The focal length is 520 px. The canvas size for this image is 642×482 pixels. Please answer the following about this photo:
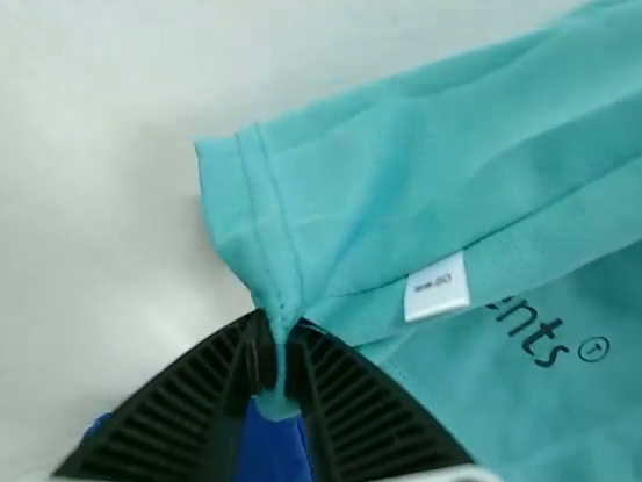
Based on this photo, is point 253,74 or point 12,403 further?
point 12,403

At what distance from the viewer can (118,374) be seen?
22.1 centimetres

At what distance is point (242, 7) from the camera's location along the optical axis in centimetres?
18.0

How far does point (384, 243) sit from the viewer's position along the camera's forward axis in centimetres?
16.5

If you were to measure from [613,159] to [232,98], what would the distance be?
12.7 cm

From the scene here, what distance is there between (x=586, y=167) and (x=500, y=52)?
45 millimetres

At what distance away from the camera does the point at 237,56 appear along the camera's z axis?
0.603 feet

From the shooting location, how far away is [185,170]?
0.641ft

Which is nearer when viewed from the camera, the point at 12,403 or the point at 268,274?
the point at 268,274

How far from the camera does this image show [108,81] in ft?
0.620

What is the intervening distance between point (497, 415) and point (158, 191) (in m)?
0.157

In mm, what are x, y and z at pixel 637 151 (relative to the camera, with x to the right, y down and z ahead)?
(98, -28, 166)

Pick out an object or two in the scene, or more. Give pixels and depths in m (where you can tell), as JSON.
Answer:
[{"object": "small white tag", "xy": [437, 288]}, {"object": "teal shirt", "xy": [434, 215], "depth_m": 0.167}]

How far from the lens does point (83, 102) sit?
192mm

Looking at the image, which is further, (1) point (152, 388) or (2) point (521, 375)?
(2) point (521, 375)

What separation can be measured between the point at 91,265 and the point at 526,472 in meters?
0.190

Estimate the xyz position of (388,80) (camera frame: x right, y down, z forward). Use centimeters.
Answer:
(2.2, -5.2, 17.1)

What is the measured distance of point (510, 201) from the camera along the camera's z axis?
0.165 meters
